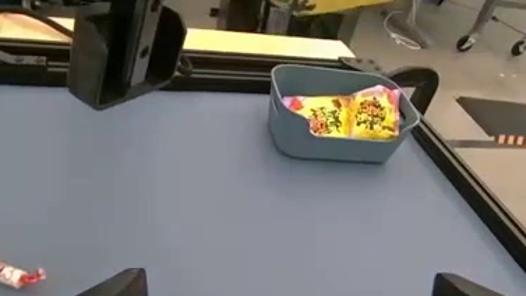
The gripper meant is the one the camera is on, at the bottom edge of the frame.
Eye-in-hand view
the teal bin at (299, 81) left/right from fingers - 43 mm to the right
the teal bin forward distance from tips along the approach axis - 438 mm
